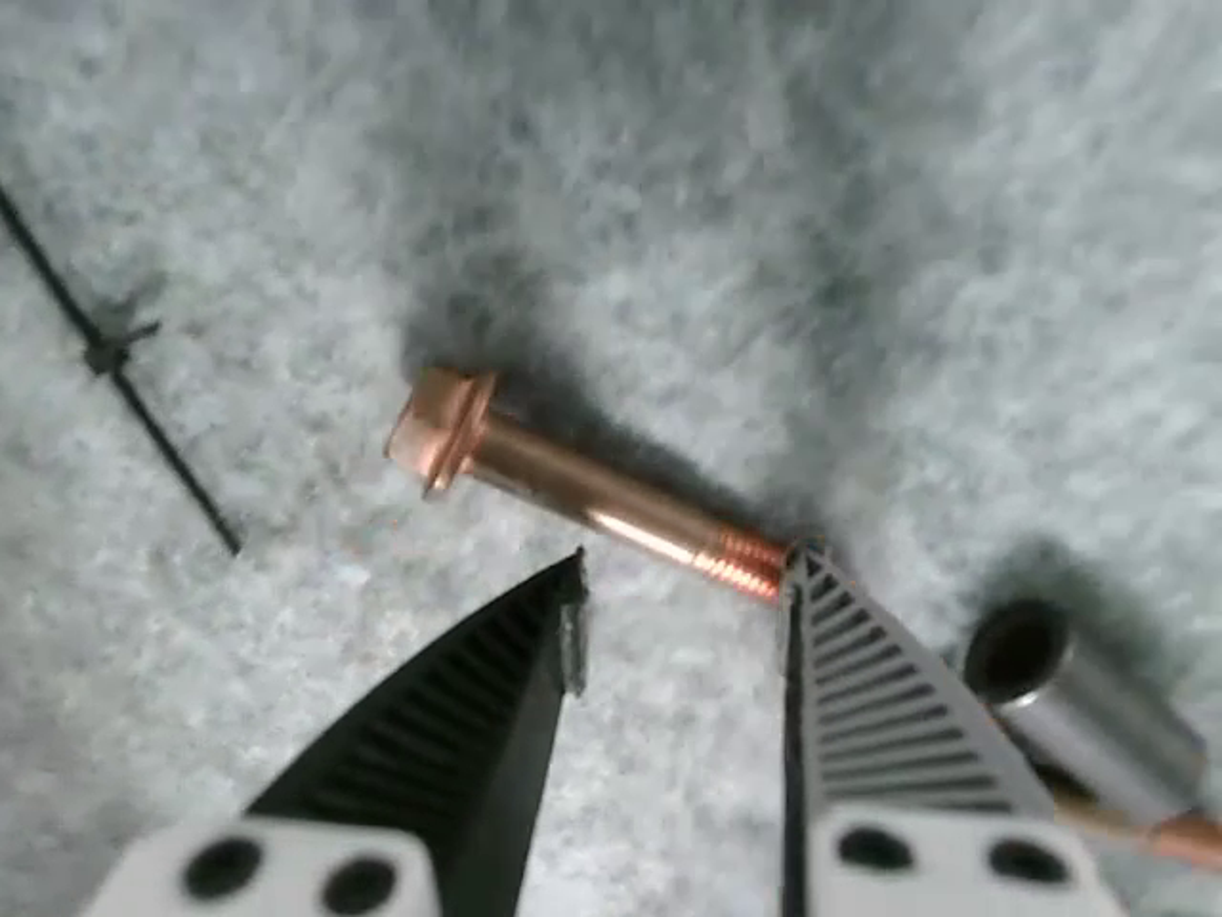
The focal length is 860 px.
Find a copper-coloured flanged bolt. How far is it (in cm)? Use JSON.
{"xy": [575, 488], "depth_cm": 11.7}
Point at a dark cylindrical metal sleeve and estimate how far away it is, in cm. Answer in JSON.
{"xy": [1079, 709], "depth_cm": 11.5}
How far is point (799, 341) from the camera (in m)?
0.109
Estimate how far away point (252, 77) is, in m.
0.101
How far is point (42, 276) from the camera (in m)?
0.115
